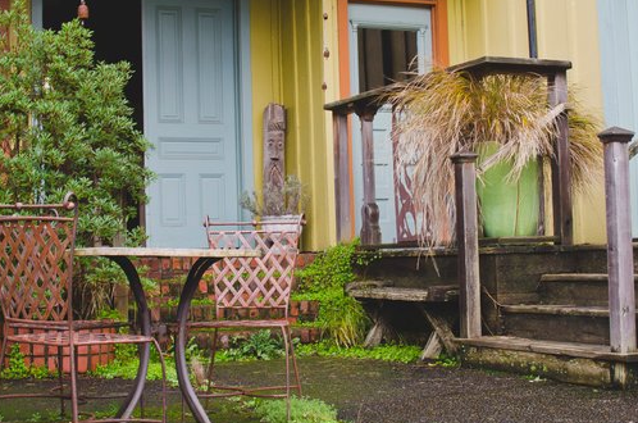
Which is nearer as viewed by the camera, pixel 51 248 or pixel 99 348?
pixel 51 248

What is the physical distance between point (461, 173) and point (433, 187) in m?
0.33

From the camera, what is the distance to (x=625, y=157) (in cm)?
499

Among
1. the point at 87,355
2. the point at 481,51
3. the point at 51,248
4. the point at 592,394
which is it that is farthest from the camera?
the point at 481,51

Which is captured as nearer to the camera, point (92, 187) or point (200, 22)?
point (92, 187)

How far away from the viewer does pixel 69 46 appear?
619cm

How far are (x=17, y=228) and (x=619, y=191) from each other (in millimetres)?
2817

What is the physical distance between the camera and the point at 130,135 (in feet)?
21.0

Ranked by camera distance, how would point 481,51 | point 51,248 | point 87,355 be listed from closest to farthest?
1. point 51,248
2. point 87,355
3. point 481,51

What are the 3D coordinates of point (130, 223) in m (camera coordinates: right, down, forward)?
(-2.14, 0.14, 11.59)

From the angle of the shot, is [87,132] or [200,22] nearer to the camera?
[87,132]

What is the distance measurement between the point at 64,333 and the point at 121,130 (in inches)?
101

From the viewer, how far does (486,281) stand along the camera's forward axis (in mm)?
5905

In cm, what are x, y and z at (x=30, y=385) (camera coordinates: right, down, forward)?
(-155, 93, 550)

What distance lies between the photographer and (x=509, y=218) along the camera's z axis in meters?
6.15

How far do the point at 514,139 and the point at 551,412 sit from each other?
2.04 m

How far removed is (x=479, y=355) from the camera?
562 cm

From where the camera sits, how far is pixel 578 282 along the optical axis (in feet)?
18.9

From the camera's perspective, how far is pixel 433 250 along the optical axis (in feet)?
20.5

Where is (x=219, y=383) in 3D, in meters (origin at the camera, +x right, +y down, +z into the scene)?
(-0.52, 0.90, 5.38)

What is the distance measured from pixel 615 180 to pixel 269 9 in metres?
4.95

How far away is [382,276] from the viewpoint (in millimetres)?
6961

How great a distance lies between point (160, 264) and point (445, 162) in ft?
7.83
